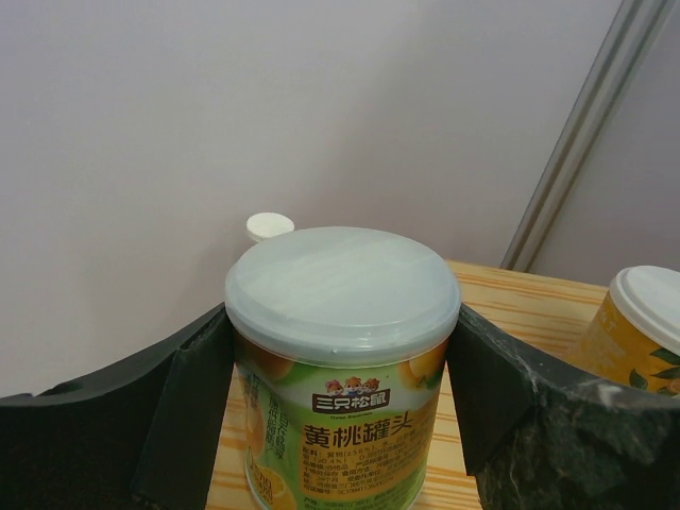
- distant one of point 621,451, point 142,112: point 142,112
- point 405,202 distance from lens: 42.2 centimeters
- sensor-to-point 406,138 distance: 37.8 centimeters
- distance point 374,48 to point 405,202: 15.3 centimeters
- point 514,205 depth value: 50.0 centimeters
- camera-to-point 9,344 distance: 33.0 centimeters
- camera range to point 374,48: 31.7 centimeters
